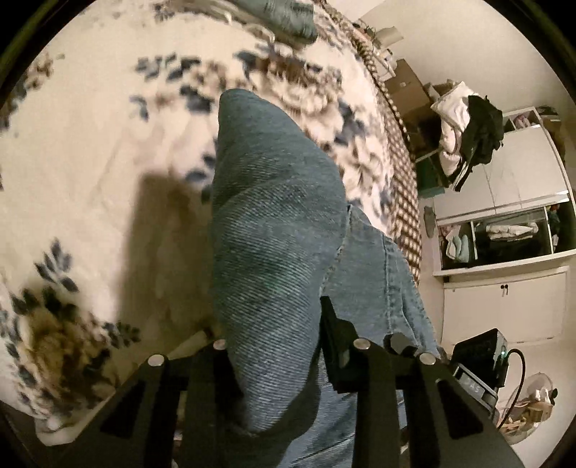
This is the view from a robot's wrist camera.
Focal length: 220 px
Let me know the depth of the jeans @ x=274, y=230. Measure in centimeters. Number only.

8.5

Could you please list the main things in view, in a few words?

Dark blue garment, floral fabric, black gripper, shelves with clothes

Does the camera see the spot at pixel x=478, y=277 at a greater distance than the spot at pixel x=288, y=293?

yes

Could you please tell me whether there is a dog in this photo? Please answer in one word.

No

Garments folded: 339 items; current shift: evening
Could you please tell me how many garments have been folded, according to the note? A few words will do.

339 items

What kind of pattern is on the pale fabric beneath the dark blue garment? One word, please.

Floral

What depth does the camera see the spot at pixel x=178, y=189 at? Measure in centimeters. Number only.

18.1

